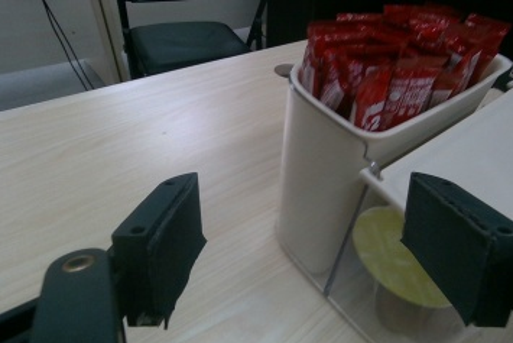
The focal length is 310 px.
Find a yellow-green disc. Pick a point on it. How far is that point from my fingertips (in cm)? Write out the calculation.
Where the fingertips would meet: pixel (298, 194), depth ≈ 11.4 cm
Yellow-green disc: pixel (383, 256), depth ≈ 15.4 cm
Forward = object depth − fingertip depth = 15.4 − 11.4 = 4.0 cm
Right of the fingertips ≈ 4.5 cm
Down from the fingertips ≈ 3.3 cm
Distance = √(forward² + right² + down²) = √(4.0² + 4.5² + 3.3²) = 6.9 cm
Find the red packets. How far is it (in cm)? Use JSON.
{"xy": [399, 65], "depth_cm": 14.1}
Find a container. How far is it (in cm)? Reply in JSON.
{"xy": [318, 188], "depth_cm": 17.4}
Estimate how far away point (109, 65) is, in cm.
136.8
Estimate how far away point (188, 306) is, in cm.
21.0
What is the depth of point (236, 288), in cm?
22.1
